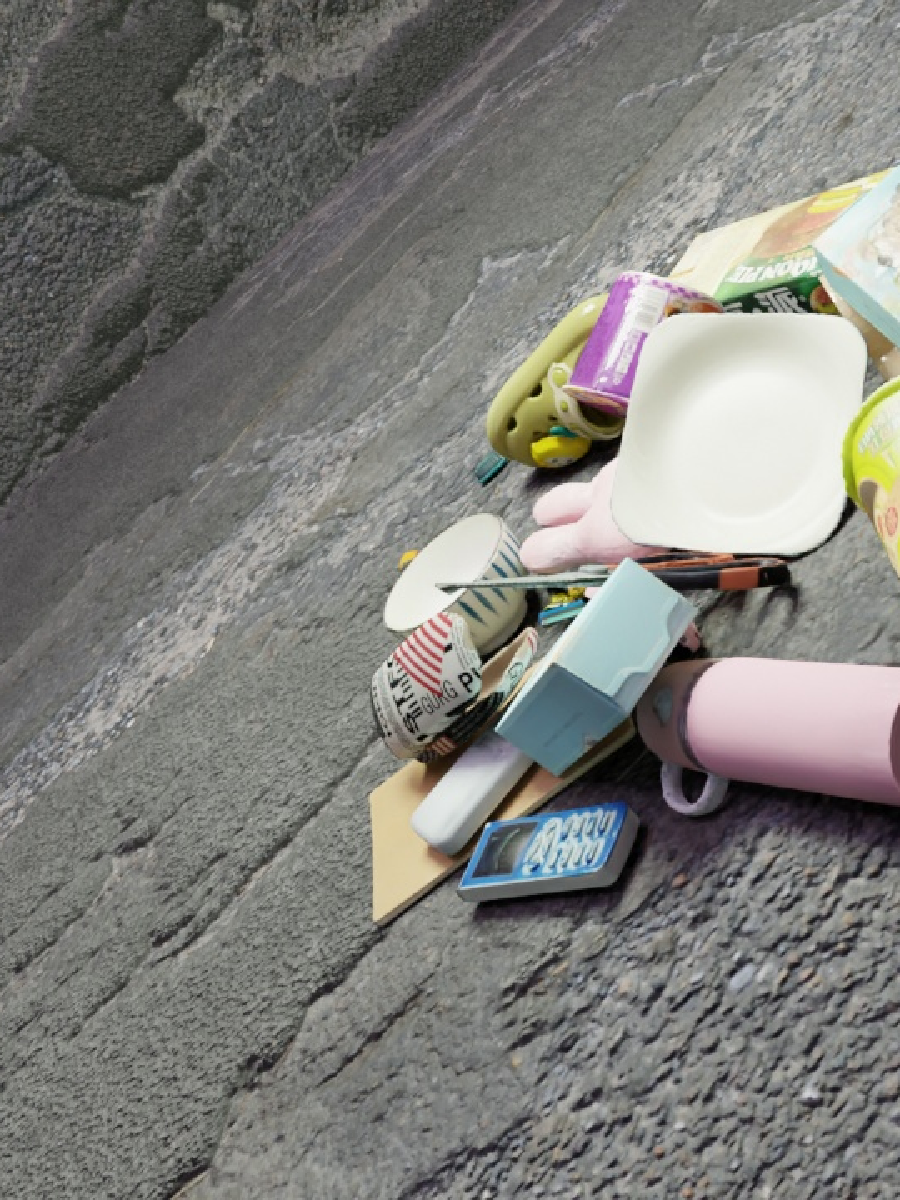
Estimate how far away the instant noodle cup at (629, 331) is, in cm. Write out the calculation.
Edge pixels: (681, 284), (574, 399)
Real span across the line of sight ≈ 11.6 cm
Span in the image = sqrt((681 - 574)^2 + (399 - 284)^2) = 157 px
Focal length ≈ 1530 px
Distance from the camera = focal length * real span / span in the image = 1530 * 11.6 / 157 = 113.0 cm
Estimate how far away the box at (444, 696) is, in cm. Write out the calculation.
Edge pixels: (400, 758), (531, 628)
Real span across the line of sight ≈ 12.1 cm
Span in the image = sqrt((531 - 400)^2 + (758 - 628)^2) = 185 px
Distance from the camera = focal length * real span / span in the image = 1530 * 12.1 / 185 = 100.1 cm
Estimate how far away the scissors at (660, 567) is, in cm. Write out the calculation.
Edge pixels: (437, 583), (790, 581)
Real span across the line of sight ≈ 20.9 cm
Span in the image = sqrt((790 - 437)^2 + (583 - 581)^2) = 353 px
Distance from the camera = focal length * real span / span in the image = 1530 * 20.9 / 353 = 90.6 cm
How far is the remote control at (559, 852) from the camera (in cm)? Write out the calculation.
Edge pixels: (467, 864), (635, 839)
Real span across the line of sight ≈ 9.8 cm
Span in the image = sqrt((635 - 467)^2 + (864 - 839)^2) = 170 px
Distance from the camera = focal length * real span / span in the image = 1530 * 9.8 / 170 = 88.2 cm
